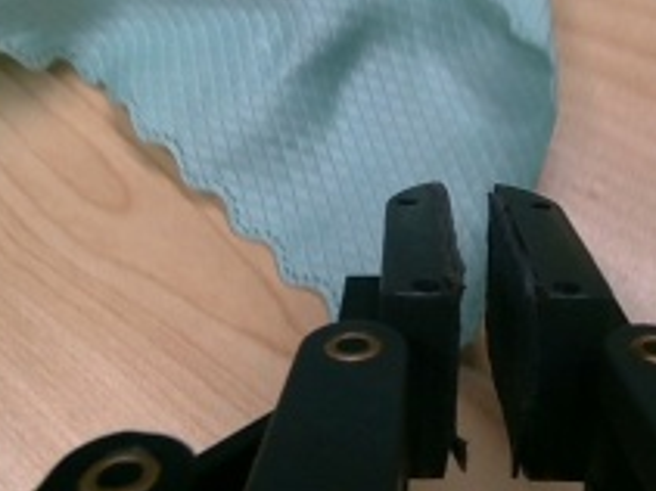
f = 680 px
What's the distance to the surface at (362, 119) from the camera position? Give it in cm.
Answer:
It's roughly 12.7 cm from the lens.
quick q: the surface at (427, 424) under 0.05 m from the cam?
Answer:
Nope
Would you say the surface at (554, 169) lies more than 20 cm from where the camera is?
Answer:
Nope
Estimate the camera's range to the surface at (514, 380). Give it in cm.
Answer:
About 8.2 cm.
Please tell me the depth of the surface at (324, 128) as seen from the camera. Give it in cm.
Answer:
Somewhere near 12.8 cm.
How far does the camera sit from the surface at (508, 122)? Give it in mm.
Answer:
Somewhere near 121 mm.
